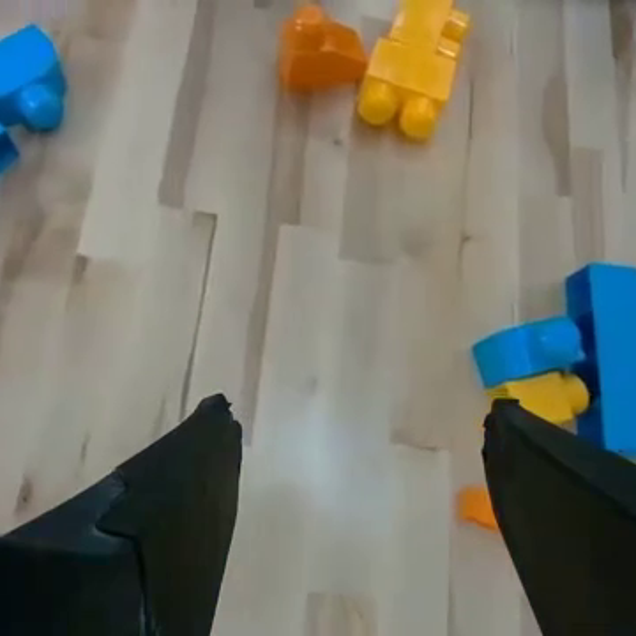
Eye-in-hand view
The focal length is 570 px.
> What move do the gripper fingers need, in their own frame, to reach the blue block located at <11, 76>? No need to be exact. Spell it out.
two hundred nine millimetres left / eighty-one millimetres up / three hundred eight millimetres forward
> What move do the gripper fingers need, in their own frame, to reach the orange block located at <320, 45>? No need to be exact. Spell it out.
six millimetres left / one hundred three millimetres up / three hundred fifty millimetres forward
